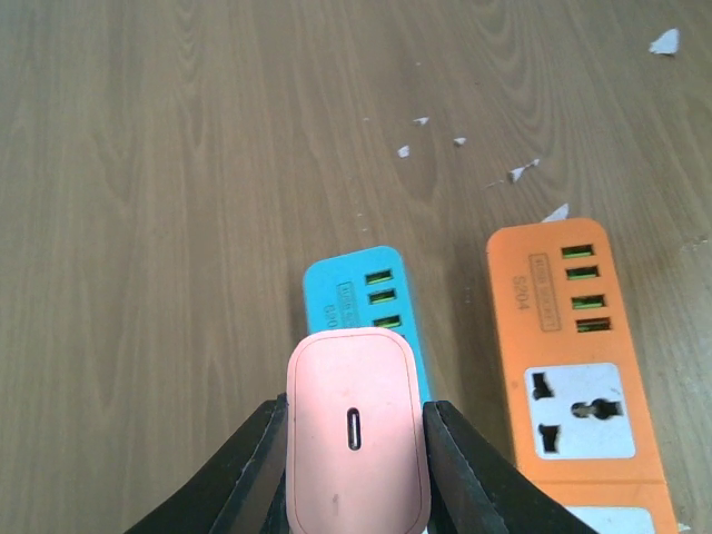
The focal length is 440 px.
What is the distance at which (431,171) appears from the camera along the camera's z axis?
0.804 feet

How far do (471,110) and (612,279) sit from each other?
0.420 feet

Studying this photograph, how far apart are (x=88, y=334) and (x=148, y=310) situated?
4.4 cm

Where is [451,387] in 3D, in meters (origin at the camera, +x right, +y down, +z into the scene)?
(0.046, 0.055, 0.207)

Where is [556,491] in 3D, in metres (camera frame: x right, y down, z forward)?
(0.074, 0.080, 0.157)

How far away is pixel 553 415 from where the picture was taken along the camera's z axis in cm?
16.5

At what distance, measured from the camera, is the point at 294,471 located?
0.084 m

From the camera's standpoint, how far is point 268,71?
0.988 feet

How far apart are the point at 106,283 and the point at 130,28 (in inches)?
8.81

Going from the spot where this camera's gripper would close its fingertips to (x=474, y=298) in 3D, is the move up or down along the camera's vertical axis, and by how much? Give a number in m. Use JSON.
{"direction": "up", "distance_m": 0.021}

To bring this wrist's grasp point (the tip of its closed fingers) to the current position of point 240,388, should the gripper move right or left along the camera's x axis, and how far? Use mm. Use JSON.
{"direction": "left", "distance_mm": 62}

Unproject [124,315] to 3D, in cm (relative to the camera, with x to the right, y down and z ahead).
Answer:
(-14.3, 2.7, 26.9)

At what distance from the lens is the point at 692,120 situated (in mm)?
216

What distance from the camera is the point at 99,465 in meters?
0.242

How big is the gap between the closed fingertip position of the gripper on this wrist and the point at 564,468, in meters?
0.107

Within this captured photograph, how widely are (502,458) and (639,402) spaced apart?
12.8 centimetres

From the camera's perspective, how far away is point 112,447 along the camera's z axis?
24.3cm

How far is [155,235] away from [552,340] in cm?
24.1

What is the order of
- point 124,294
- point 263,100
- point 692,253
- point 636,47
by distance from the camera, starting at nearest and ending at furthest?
point 692,253 < point 636,47 < point 124,294 < point 263,100

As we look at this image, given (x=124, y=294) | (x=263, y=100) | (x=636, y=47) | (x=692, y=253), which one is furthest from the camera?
(x=263, y=100)

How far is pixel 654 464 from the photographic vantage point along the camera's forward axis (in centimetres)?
15.2

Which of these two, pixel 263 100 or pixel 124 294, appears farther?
pixel 263 100

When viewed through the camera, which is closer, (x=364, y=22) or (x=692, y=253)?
(x=692, y=253)

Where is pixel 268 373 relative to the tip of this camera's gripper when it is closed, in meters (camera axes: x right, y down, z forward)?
(-0.047, 0.020, 0.138)

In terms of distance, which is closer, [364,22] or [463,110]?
[463,110]

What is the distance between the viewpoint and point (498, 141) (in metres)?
0.240

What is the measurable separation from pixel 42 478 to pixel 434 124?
1.002ft
